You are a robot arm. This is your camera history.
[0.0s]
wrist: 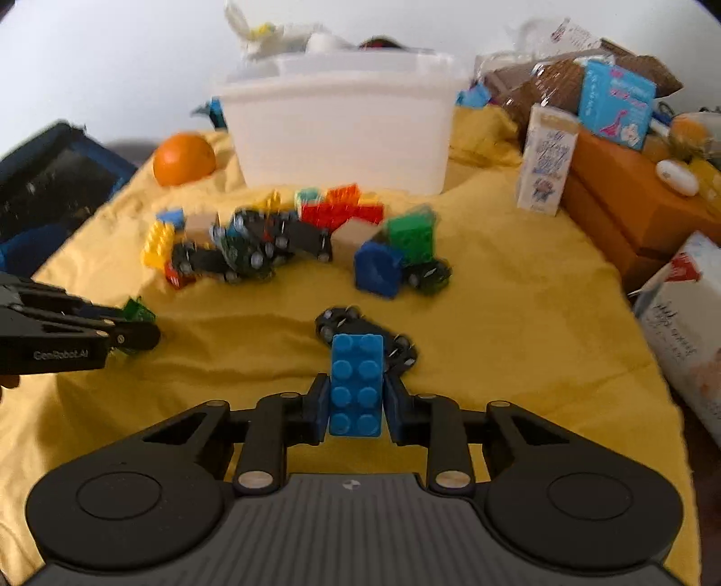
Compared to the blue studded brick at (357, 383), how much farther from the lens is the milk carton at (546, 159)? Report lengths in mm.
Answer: 170 millimeters
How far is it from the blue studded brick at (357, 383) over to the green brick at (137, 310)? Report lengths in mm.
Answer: 168 millimeters
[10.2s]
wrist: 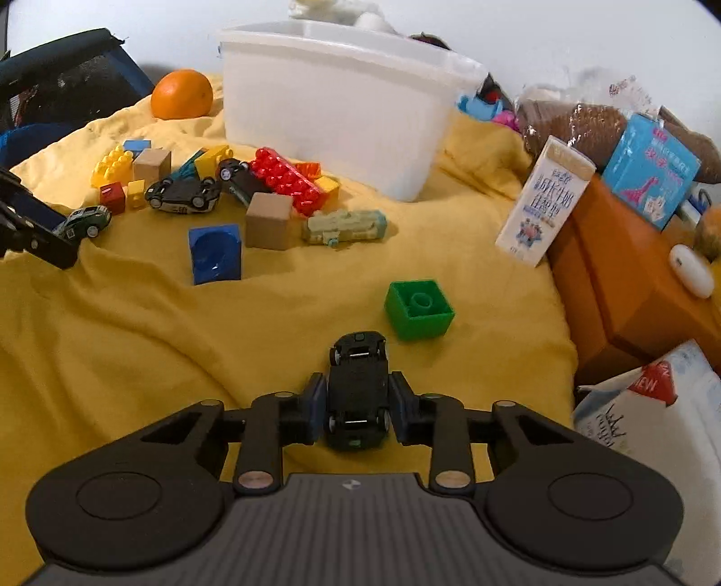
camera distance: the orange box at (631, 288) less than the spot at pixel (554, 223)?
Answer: yep
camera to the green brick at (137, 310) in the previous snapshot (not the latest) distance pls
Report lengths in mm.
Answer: 193 millimeters
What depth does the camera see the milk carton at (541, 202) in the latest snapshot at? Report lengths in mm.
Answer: 262 millimeters
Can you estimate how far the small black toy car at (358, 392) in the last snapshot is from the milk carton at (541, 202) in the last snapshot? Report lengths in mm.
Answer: 244 millimeters
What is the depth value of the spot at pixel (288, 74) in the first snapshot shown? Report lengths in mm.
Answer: 387 millimeters
